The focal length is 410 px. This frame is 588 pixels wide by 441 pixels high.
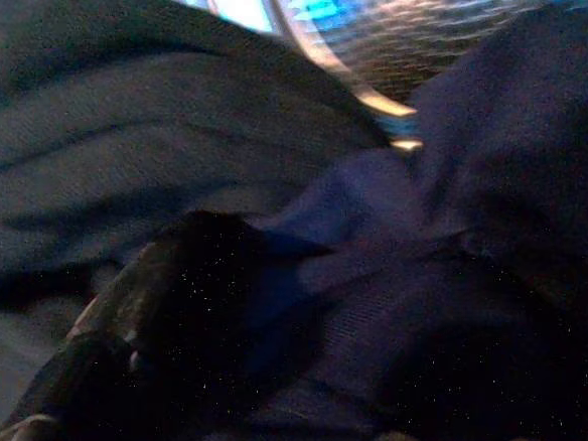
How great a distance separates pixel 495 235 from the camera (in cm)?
7.8

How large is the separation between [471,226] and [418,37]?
30.8 cm

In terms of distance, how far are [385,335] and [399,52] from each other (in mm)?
330

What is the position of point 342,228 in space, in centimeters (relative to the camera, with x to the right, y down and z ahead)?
(1.1, 0.2, 9.1)

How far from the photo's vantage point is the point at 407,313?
7.5 centimetres

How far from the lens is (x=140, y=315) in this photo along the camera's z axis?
63 mm

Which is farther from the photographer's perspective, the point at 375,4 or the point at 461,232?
the point at 375,4

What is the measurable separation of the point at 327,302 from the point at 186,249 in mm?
30

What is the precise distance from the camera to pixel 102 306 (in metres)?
0.07

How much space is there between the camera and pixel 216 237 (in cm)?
8.7

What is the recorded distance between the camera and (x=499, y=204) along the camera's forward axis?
7.7 centimetres

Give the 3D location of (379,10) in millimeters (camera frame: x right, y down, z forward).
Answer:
(72, -179, 345)

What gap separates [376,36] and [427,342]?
339 mm

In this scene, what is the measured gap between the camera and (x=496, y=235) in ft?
0.26

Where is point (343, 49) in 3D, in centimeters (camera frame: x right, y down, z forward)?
(4.6, -15.7, 37.4)

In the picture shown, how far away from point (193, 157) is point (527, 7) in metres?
0.31

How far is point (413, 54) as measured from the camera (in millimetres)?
345

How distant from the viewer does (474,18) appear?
30.9 cm

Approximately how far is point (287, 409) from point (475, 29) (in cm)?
33.1

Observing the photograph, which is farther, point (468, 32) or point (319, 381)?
point (468, 32)

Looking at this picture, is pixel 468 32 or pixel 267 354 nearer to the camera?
pixel 267 354
